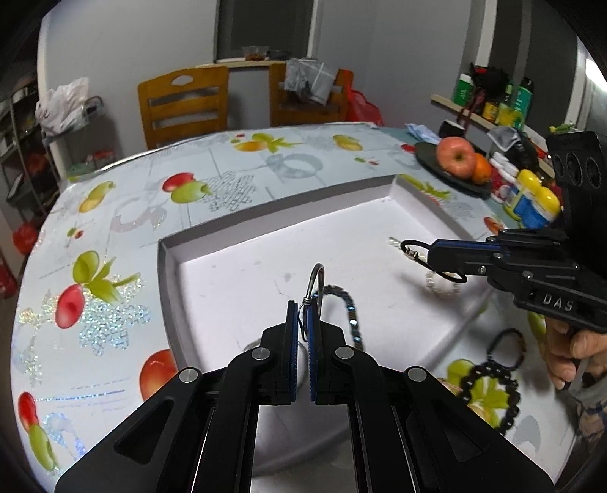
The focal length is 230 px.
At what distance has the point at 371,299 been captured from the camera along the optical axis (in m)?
0.197

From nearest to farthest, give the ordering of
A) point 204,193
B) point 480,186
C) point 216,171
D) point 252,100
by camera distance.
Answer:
1. point 204,193
2. point 216,171
3. point 480,186
4. point 252,100

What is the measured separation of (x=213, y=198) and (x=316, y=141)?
0.842ft

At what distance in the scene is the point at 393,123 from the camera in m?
1.075

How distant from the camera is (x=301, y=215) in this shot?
9.73 inches

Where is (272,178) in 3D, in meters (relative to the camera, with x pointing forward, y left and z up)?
(0.320, 0.044, 0.103)

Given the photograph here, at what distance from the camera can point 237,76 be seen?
2.870 ft

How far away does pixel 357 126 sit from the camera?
1.762 ft

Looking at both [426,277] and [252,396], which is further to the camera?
[426,277]

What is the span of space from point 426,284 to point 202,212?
0.262 m

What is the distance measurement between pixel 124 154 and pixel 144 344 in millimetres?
1219

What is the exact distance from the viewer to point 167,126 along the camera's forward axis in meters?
0.836

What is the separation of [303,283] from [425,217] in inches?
7.24

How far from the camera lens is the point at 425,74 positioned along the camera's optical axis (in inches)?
29.86

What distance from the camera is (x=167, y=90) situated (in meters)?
0.699

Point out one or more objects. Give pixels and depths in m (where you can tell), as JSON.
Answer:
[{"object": "thin silver bangle", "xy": [316, 282]}, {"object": "white tray", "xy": [266, 227], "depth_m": 0.231}]

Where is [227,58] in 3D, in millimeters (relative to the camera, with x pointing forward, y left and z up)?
(823, 379, 955)

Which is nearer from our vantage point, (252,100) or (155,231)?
(155,231)
